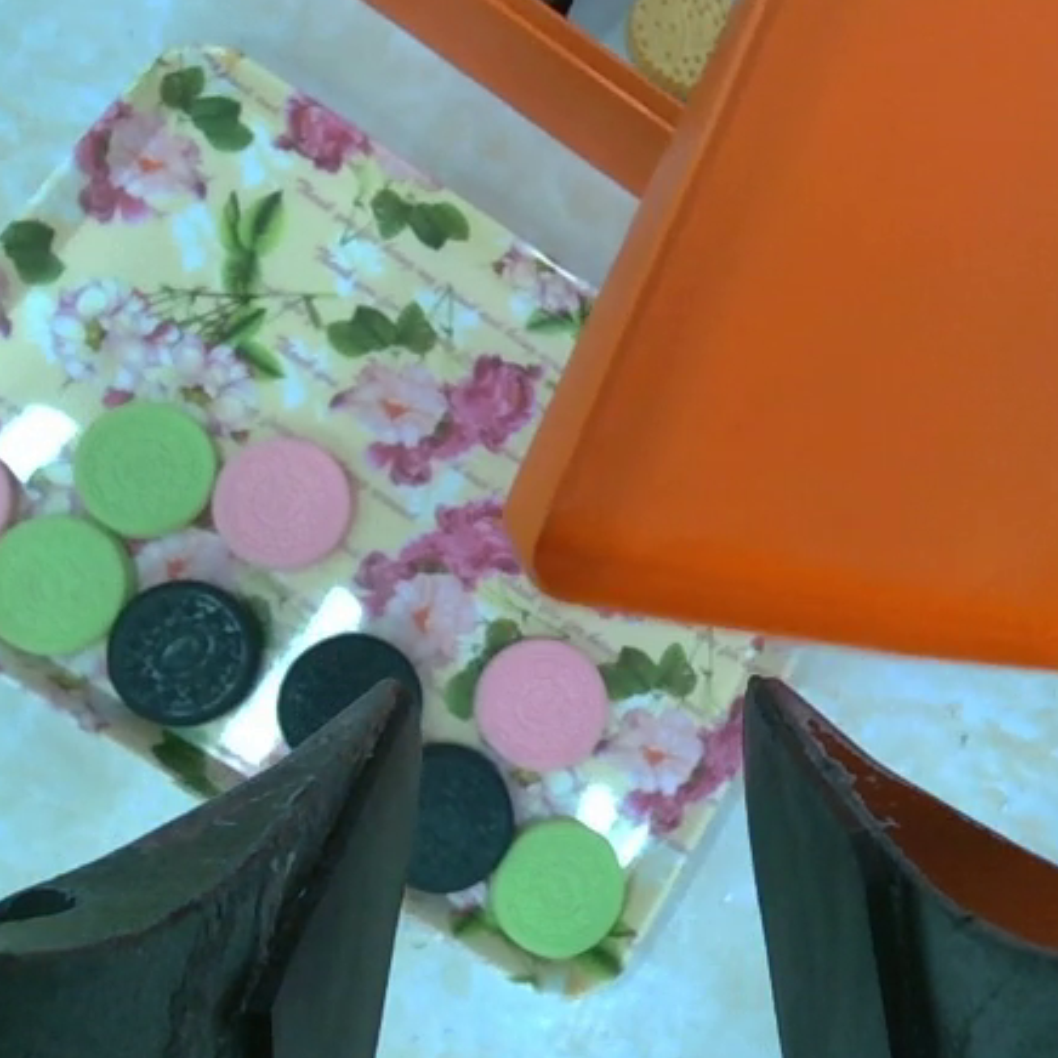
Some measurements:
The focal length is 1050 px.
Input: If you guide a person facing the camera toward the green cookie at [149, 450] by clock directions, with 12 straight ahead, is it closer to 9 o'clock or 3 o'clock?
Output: 3 o'clock
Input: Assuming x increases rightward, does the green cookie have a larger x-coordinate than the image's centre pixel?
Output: No
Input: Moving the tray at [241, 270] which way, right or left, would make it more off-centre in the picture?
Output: Left
